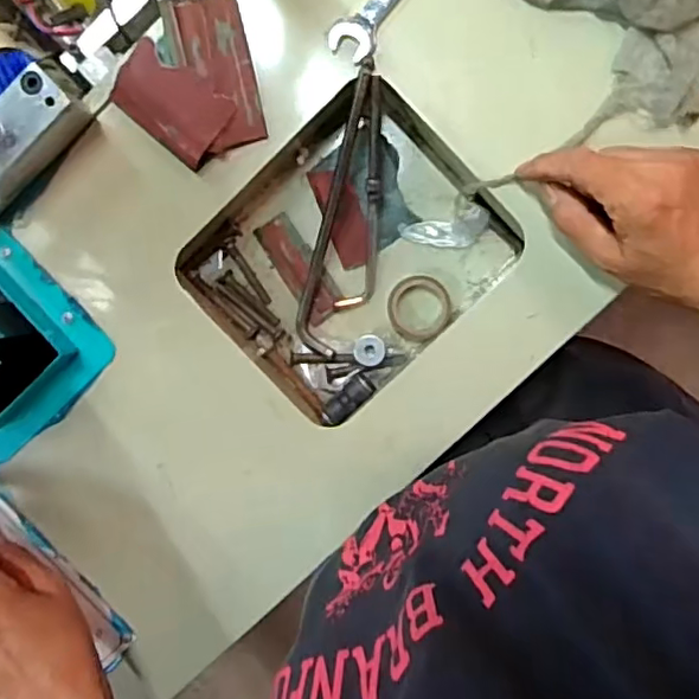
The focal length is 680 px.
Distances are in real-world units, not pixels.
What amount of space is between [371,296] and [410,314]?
0.032 m

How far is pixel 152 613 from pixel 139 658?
35mm

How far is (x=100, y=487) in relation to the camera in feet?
1.533

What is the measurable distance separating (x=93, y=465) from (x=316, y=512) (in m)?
0.158

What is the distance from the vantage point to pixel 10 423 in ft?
1.518

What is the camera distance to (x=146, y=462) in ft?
1.523

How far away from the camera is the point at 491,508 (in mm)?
317

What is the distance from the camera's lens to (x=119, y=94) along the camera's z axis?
17.20 inches

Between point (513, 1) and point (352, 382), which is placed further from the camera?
point (352, 382)

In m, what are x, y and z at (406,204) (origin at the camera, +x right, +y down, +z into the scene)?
(0.042, -0.106, 0.495)

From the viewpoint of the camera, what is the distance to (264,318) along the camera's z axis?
50.5 centimetres

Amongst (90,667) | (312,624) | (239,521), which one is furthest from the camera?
(239,521)

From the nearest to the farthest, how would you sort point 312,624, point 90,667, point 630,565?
point 630,565 → point 312,624 → point 90,667

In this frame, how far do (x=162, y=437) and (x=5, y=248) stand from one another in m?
0.169

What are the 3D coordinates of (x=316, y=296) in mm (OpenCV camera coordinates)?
(-24, -39, 499)

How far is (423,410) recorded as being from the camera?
45.6cm

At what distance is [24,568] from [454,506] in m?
0.286

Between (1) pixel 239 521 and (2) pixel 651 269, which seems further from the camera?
(1) pixel 239 521

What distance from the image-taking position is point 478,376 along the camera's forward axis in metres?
0.454

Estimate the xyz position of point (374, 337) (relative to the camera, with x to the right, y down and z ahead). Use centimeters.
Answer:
(1.8, -0.9, 48.9)

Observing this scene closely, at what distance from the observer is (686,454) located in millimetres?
288

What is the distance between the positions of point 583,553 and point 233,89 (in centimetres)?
34.2

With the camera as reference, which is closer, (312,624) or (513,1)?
(312,624)
